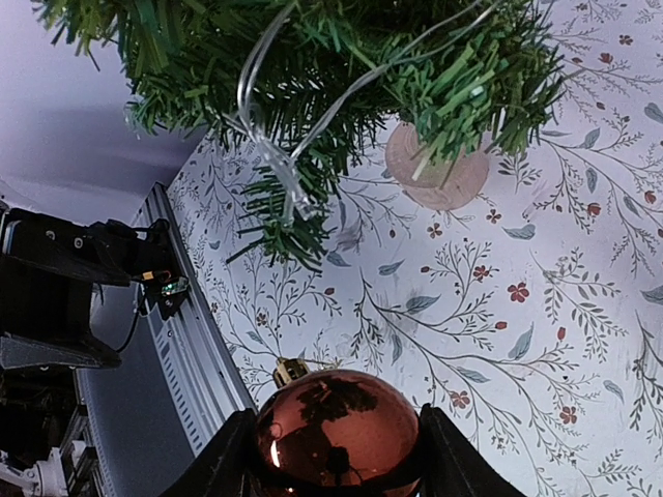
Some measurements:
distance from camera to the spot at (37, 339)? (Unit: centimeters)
Approx. 13.7 cm
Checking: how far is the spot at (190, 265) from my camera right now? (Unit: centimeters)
Approx. 50.8 cm
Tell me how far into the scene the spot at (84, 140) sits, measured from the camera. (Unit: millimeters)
Approx. 531 mm
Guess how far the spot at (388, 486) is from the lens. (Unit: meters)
Approx. 0.065 m
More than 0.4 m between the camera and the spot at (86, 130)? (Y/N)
Y
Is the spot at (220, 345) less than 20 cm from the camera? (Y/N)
N
